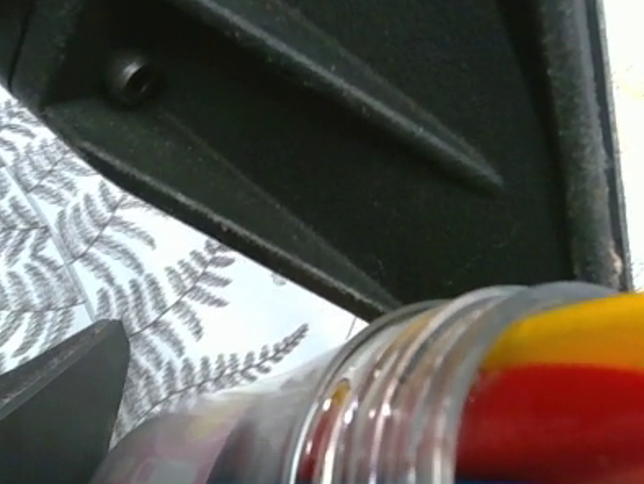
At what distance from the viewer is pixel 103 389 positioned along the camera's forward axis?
0.128 m

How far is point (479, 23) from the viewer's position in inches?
2.63

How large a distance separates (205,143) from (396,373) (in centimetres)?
4.0

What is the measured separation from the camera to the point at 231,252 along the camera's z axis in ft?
0.560

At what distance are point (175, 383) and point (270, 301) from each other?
3.2cm

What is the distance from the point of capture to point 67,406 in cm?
10.8

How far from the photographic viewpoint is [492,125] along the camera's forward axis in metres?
0.070

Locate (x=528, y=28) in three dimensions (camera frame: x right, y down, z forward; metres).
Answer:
(0.021, -0.021, 0.065)

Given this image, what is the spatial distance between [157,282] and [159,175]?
9.0 cm

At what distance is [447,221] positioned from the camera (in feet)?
0.250

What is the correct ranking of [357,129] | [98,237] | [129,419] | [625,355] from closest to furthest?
[625,355], [357,129], [129,419], [98,237]

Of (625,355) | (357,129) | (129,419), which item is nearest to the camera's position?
(625,355)

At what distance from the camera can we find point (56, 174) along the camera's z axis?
0.566ft

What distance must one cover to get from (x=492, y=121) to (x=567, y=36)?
1.1 centimetres

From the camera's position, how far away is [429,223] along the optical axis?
77 mm

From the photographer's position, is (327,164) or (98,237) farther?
(98,237)

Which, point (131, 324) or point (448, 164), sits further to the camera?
point (131, 324)

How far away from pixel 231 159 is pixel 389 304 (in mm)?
28

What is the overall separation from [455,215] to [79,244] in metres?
0.118

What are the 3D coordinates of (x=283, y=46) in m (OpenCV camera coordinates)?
(-0.004, -0.021, 0.069)

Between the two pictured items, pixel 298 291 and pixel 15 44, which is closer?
pixel 15 44

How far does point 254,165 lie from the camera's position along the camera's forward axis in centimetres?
8.2

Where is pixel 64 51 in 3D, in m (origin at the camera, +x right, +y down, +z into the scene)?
(-0.028, -0.021, 0.068)
